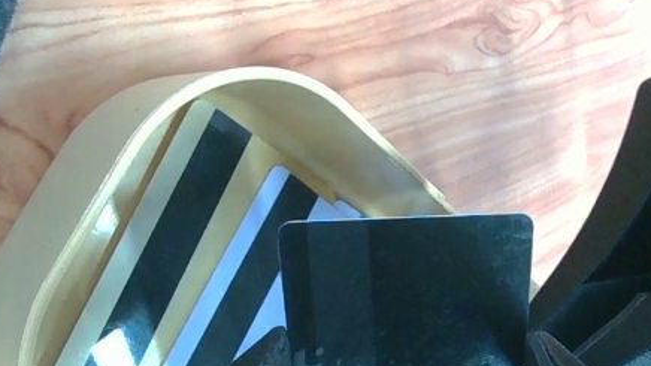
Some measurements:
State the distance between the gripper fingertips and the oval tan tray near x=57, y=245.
7.6 centimeters, roughly.

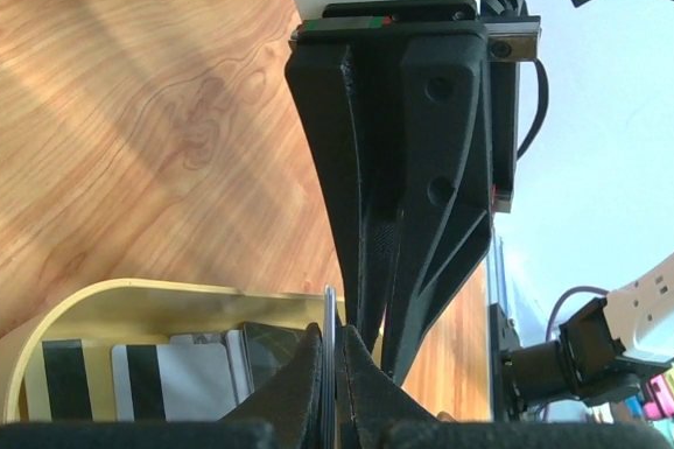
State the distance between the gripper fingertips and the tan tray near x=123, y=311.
7.0 centimeters, roughly.

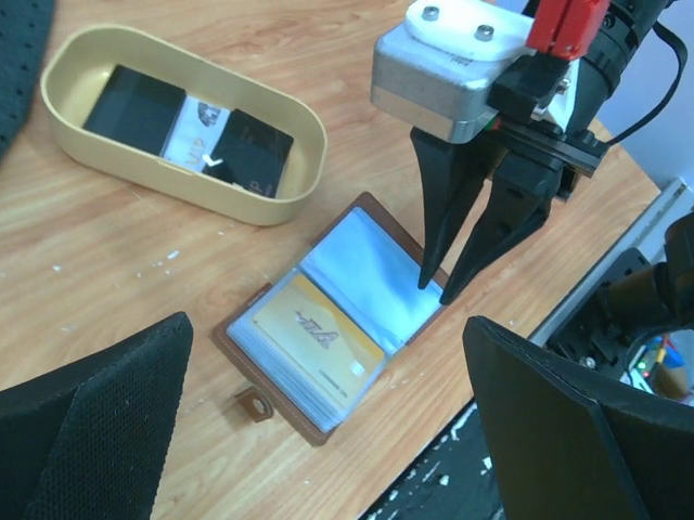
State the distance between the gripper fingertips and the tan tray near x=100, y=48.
30.2 centimeters, roughly.

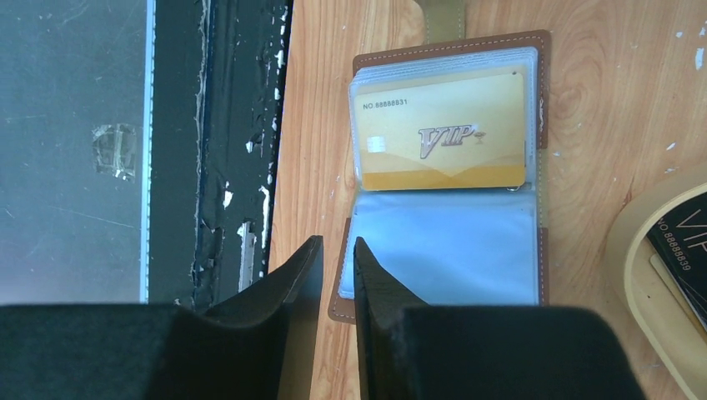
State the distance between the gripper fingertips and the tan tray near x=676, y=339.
16.1 centimeters, roughly.

